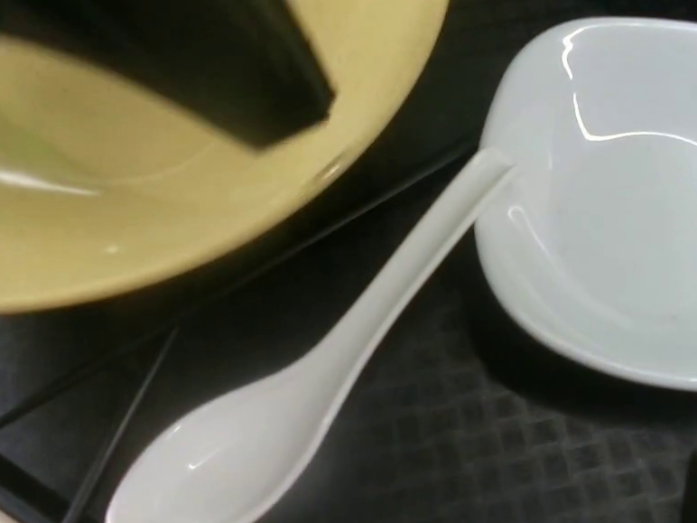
(1) Point to a spoon.
Solution: <286, 407>
(2) Where in the image can you see a white plate?
Solution: <684, 218>
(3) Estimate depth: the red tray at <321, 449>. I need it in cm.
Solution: not in view
(4) what is distance of the black tray at <485, 461> to the camera
I need it in cm.
Solution: 25.0 cm
